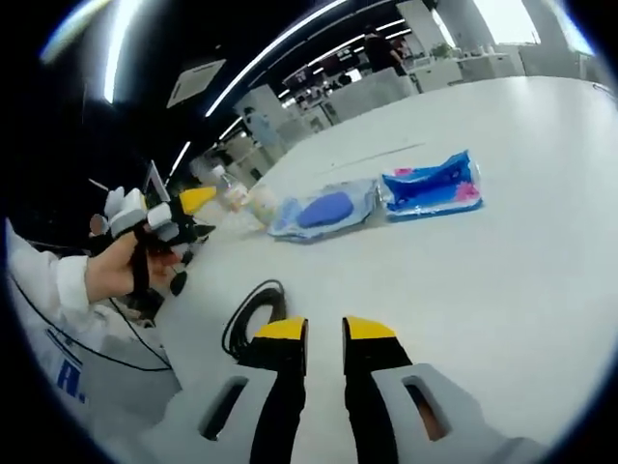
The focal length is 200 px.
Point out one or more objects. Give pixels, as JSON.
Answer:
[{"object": "white sleeve", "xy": [43, 309]}]

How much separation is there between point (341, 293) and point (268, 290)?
113 millimetres

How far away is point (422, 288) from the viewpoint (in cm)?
16.3

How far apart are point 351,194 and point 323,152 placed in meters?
0.404

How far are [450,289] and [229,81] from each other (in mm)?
4964

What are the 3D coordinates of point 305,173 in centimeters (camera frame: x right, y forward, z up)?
(-4.4, 60.2, 16.0)

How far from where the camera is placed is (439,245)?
18.4 centimetres

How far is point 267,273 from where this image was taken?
0.318 meters

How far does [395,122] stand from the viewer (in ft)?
1.787

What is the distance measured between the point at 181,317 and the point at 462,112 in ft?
2.852

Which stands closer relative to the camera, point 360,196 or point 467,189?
point 467,189

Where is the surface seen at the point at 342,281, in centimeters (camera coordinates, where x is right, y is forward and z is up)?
(2.5, 22.4, -6.2)

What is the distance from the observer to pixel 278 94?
161.73 inches

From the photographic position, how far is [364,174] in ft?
1.282

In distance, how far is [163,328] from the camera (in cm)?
38.9

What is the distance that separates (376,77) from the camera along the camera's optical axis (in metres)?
0.909

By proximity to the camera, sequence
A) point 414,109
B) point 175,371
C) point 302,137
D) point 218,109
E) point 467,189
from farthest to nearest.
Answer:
point 218,109 → point 302,137 → point 414,109 → point 175,371 → point 467,189

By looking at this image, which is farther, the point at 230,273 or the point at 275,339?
the point at 230,273
